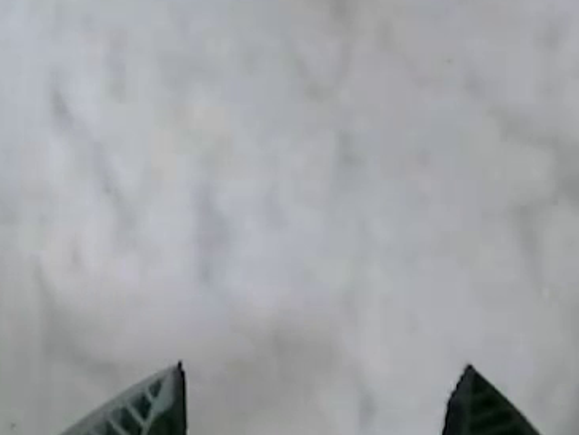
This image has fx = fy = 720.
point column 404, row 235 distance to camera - 6.4 inches.
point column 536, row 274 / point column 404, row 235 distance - 1.1 inches.
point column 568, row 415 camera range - 6.0 inches.
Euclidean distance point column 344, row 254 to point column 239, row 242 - 1.0 inches.
